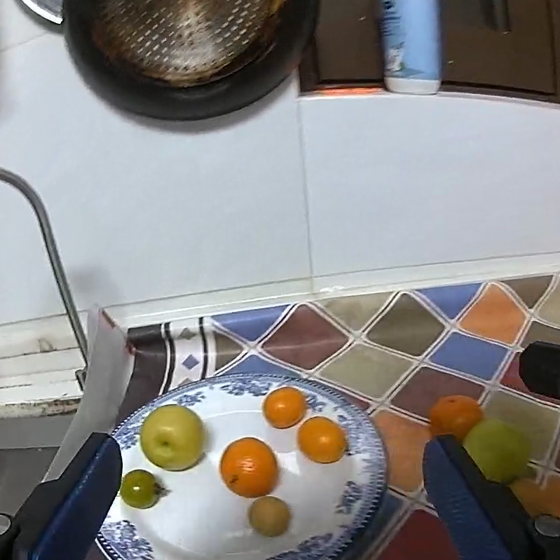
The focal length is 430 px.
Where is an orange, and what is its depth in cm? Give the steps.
Position in the image: (247, 467)
Edges: (219, 467), (278, 467)
Size in pixels = 278 - 219 = 59 px
Physical size ~ 3.9 cm
Distance = focal length * physical size / size in pixels = 430 * 3.9 / 59 = 28.4 cm
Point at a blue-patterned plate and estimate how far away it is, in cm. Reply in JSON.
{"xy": [193, 546], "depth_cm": 24.5}
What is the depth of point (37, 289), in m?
0.423
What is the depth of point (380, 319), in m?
0.441
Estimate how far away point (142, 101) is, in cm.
32.8
